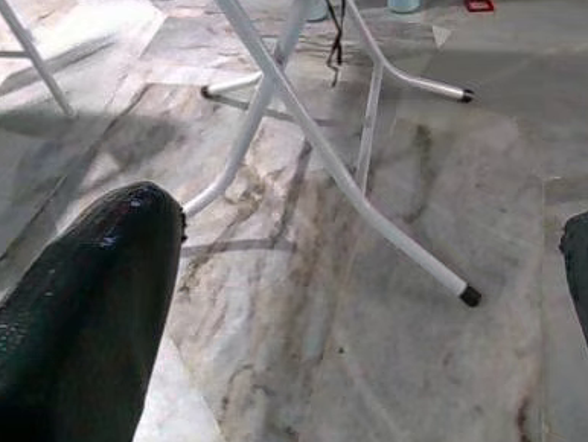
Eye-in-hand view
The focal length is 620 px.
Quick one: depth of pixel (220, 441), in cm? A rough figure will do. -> Approximately 84 centimeters.
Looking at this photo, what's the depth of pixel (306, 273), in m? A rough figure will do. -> Approximately 1.01 meters.
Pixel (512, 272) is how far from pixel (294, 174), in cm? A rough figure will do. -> Approximately 44 centimeters.
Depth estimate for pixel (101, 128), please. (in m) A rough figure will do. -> Approximately 1.33 meters.
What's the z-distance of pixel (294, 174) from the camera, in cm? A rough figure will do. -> Approximately 118 centimeters.
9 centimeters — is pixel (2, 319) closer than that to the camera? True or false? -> True.
